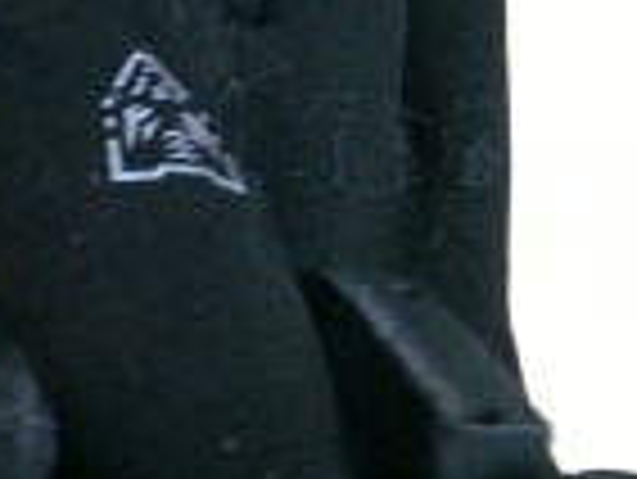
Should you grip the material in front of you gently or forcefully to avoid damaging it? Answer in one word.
Gently
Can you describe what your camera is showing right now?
I see a close-up of dark fabric with a pale triangular emblem and a raised fold or strap, against a bright white area on the right.
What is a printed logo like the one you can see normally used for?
It normally identifies the brand or maker of an item.
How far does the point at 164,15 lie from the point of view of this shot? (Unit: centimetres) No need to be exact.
10
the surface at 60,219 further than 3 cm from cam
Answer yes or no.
Yes
